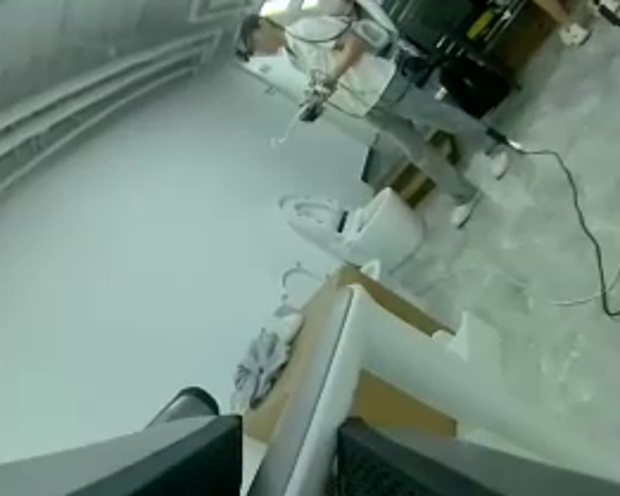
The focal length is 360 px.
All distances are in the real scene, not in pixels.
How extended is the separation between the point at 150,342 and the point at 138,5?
2.638m

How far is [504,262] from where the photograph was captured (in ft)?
5.024

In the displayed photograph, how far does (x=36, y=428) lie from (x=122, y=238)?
1.136 meters

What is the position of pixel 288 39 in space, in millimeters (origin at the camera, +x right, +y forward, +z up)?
(-105, 1763, 1118)

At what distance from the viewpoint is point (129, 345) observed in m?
1.632

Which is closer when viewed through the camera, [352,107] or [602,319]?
[602,319]

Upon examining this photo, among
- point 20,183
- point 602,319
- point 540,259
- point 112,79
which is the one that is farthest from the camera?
point 112,79

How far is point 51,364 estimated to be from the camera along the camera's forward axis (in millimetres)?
1399

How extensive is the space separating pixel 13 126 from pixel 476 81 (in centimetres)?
312.8

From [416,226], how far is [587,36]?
1619 millimetres

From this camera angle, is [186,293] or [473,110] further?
[473,110]

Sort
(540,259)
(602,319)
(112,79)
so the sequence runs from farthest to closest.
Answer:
(112,79) > (540,259) > (602,319)

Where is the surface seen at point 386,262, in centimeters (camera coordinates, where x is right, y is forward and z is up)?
(54.1, 253.8, -10.2)

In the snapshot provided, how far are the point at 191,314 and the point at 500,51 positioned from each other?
276.6 centimetres

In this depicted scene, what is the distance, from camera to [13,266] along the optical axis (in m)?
1.559

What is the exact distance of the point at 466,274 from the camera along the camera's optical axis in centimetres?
176.5

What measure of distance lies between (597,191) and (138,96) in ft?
10.801

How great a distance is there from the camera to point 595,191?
1204 mm

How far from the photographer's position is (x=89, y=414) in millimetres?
1356

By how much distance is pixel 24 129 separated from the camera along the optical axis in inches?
66.90

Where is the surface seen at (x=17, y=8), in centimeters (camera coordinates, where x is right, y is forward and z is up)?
(-160.9, 142.0, 134.3)

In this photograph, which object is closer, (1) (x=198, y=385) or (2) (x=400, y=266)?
(1) (x=198, y=385)

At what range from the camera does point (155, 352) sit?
167.2 centimetres
